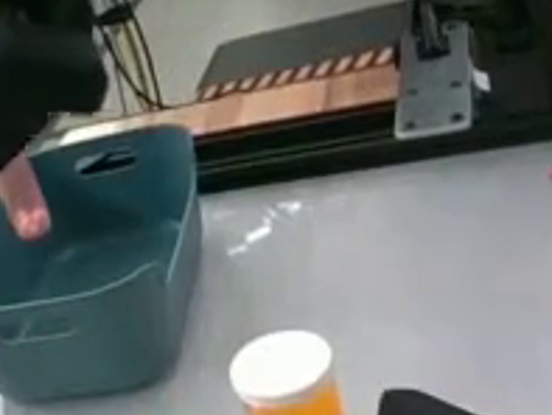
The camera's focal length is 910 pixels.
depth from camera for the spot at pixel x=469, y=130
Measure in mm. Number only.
654
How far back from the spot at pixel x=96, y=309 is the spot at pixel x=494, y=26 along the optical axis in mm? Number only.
159
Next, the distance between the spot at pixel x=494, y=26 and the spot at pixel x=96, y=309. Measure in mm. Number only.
323
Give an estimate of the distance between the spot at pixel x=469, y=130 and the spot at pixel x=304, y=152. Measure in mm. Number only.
112
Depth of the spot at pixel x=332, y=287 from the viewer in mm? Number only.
563
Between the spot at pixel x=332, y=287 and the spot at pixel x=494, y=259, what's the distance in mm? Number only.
90
